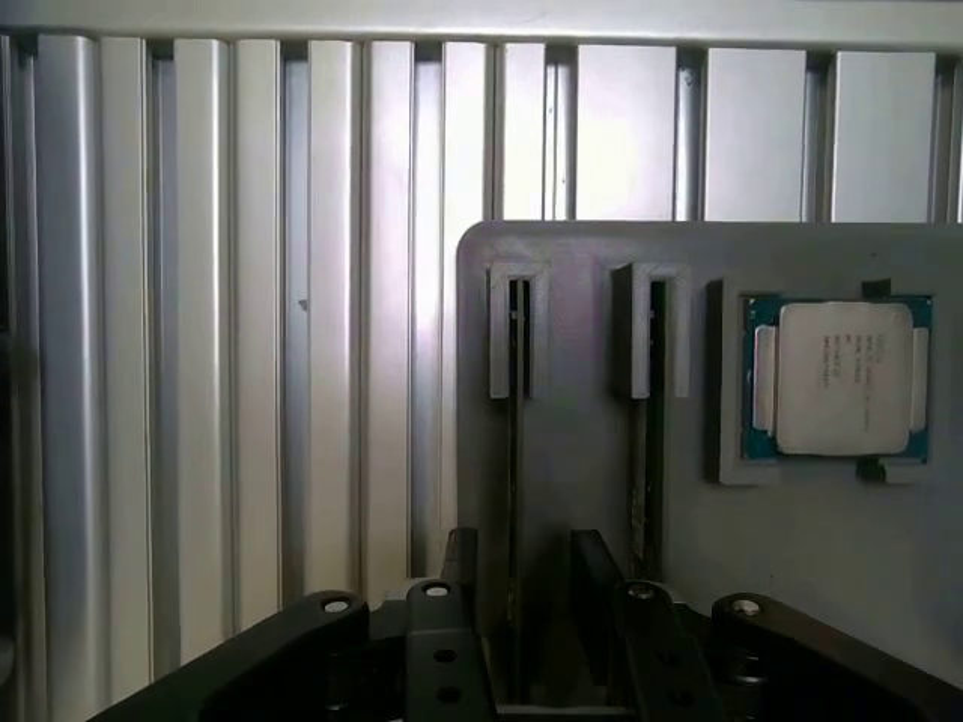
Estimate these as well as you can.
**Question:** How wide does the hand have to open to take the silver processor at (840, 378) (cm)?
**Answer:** Close to 5.2 cm.

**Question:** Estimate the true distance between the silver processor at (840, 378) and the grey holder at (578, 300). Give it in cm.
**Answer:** 7.5 cm

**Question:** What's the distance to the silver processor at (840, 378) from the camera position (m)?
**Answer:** That's 0.161 m.

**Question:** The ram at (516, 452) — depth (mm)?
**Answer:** I'd say 168 mm.

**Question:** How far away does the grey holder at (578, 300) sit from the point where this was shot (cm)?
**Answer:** It's 17.3 cm away.

